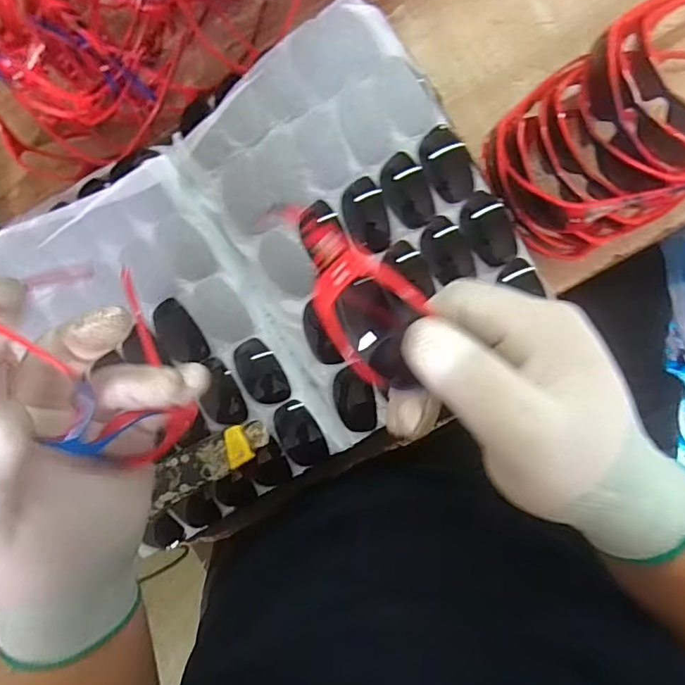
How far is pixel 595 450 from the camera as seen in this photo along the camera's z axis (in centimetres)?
19.2

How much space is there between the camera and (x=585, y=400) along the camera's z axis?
199mm

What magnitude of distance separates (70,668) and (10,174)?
0.482 meters

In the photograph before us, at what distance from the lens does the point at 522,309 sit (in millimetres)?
206

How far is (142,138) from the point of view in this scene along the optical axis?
0.451 metres

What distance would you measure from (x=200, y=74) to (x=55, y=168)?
16.5 centimetres

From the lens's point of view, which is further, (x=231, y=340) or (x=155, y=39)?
(x=155, y=39)

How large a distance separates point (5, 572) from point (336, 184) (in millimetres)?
314

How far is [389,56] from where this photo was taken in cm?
39.7

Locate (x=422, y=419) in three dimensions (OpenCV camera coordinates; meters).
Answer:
(0.035, 0.034, 0.230)

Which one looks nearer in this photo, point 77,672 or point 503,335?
point 503,335

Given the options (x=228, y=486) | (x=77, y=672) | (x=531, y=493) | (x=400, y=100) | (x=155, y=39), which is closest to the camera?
(x=531, y=493)

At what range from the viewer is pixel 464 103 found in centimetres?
47.2

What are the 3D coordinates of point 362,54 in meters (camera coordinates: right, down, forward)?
(0.015, -0.209, 0.396)

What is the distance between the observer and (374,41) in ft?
1.300

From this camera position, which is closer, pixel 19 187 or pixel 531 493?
pixel 531 493

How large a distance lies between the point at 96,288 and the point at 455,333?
0.335 meters

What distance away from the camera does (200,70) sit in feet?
1.677

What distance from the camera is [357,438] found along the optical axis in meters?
0.429

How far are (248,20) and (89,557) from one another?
0.476 metres

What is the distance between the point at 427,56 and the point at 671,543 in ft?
1.409

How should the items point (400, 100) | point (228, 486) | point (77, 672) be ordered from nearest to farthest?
1. point (77, 672)
2. point (400, 100)
3. point (228, 486)

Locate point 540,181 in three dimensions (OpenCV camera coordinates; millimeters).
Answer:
(165, -133, 445)
